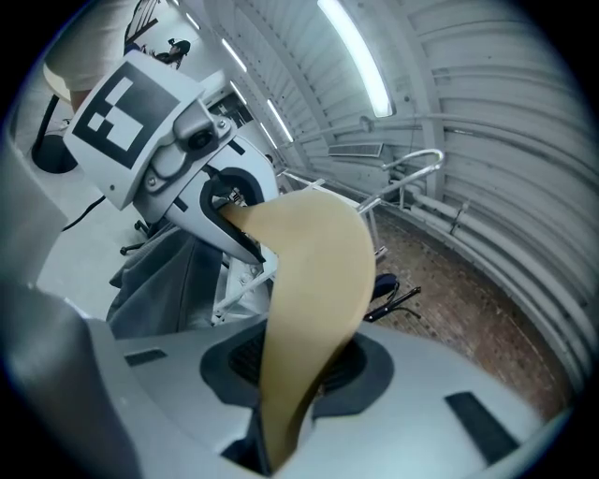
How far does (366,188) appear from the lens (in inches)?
76.07

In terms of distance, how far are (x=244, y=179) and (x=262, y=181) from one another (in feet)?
0.052

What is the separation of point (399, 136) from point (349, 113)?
0.847 m

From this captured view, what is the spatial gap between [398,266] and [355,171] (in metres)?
1.476

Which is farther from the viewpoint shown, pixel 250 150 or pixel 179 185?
pixel 250 150

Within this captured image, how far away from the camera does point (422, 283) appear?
99.0 cm

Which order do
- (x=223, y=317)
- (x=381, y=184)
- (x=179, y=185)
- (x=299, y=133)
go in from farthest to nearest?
(x=299, y=133), (x=381, y=184), (x=223, y=317), (x=179, y=185)

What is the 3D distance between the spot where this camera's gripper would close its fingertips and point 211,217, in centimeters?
9.8

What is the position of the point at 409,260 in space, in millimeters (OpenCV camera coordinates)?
(1077, 212, 1192)

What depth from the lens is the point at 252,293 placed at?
1.406m

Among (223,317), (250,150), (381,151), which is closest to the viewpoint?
(250,150)

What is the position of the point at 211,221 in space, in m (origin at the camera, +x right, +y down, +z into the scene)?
(-0.073, -0.015, 0.105)

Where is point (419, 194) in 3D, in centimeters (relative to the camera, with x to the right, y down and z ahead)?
(115.0, -43.7, 109.4)

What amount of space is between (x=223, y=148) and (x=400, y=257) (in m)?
1.609

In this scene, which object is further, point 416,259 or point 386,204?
point 386,204

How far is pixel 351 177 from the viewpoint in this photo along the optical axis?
2123 millimetres

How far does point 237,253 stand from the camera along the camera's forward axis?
0.122m

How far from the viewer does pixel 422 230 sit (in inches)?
51.40

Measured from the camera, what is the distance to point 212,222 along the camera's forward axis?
10.5 centimetres

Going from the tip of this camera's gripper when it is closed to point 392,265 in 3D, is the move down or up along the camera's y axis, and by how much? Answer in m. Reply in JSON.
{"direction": "down", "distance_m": 0.208}

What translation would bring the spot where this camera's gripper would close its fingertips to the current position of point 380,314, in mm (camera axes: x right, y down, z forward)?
(433, 352, 539)

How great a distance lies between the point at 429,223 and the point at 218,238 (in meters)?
1.671

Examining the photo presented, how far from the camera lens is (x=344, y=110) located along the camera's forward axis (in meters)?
1.589

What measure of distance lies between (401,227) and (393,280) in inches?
41.38

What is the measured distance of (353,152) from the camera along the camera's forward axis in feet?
5.644

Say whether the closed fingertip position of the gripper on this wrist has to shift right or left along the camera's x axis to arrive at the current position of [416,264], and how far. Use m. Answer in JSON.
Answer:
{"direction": "right", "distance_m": 1.126}
